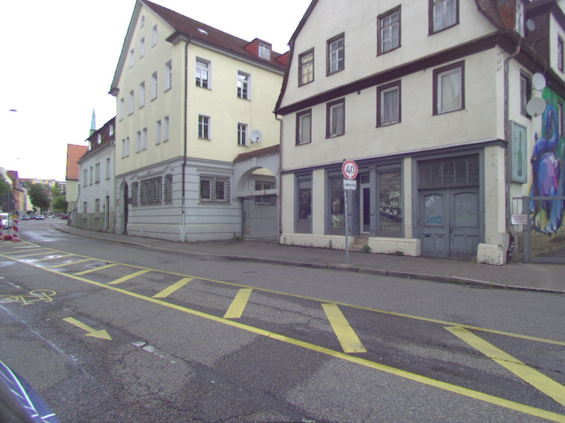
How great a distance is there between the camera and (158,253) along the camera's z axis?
1525cm

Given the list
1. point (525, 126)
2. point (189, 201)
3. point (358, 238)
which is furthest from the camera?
point (189, 201)

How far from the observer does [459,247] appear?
11.3m

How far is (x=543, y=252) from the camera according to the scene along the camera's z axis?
33.1 ft

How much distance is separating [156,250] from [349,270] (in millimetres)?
10376

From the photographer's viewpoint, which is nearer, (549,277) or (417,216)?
(549,277)

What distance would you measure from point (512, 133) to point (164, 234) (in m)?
17.6

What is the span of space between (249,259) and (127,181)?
1708 cm

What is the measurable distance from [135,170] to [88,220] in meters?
14.9

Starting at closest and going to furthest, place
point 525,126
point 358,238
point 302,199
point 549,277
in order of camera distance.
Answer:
point 549,277 < point 525,126 < point 358,238 < point 302,199

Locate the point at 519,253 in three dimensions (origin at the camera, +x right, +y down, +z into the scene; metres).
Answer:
(7.47, 1.30, 10.76)

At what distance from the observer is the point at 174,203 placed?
19682 mm

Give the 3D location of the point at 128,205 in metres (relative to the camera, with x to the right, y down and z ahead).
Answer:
(-11.47, -0.42, 26.78)

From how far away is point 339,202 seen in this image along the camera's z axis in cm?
1517

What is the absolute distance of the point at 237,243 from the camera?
63.4 feet

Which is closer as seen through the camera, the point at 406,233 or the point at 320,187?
the point at 406,233

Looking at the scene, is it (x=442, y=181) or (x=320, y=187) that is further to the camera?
(x=320, y=187)

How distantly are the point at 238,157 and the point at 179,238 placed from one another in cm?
580

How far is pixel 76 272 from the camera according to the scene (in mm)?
9592

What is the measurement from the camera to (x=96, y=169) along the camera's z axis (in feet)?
111

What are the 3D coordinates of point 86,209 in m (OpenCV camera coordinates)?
(-19.82, -0.21, 36.68)

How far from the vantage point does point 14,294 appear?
6.97m

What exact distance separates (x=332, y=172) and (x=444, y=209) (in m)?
5.10
